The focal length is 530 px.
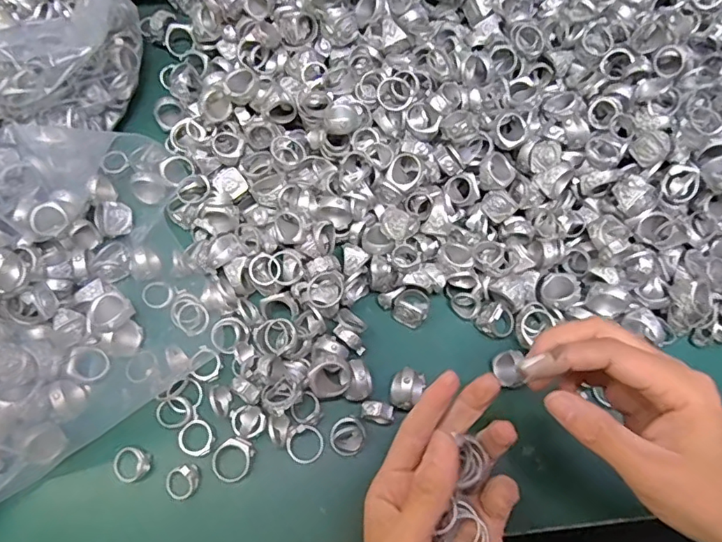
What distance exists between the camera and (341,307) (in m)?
0.378

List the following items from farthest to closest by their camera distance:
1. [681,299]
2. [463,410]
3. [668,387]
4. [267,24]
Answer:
1. [267,24]
2. [681,299]
3. [463,410]
4. [668,387]

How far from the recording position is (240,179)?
0.398 meters

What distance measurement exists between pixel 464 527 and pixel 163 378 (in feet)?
0.701

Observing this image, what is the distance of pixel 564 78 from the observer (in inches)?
16.04

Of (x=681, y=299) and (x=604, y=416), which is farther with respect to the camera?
(x=681, y=299)

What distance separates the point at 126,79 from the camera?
16.41 inches

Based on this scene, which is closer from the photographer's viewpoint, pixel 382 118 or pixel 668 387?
pixel 668 387

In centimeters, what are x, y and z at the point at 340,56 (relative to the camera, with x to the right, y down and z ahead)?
(-1.6, -16.7, 41.3)

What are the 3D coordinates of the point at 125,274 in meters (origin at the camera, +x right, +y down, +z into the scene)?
(-0.170, 0.003, 0.382)

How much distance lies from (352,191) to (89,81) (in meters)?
0.219

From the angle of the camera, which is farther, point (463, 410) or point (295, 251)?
point (295, 251)

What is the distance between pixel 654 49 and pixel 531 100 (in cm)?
9.8

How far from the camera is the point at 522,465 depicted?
0.355m

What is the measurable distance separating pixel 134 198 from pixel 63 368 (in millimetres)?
137

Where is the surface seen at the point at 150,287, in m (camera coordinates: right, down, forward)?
(-0.153, 0.012, 0.384)

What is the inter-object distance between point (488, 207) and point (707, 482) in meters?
0.218

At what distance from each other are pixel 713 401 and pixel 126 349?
34.4cm

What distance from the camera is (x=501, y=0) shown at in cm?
40.9

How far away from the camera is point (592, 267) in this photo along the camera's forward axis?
383mm

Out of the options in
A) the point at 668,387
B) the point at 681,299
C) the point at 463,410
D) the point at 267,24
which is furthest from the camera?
the point at 267,24

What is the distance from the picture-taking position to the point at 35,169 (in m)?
0.396

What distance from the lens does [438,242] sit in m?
0.379
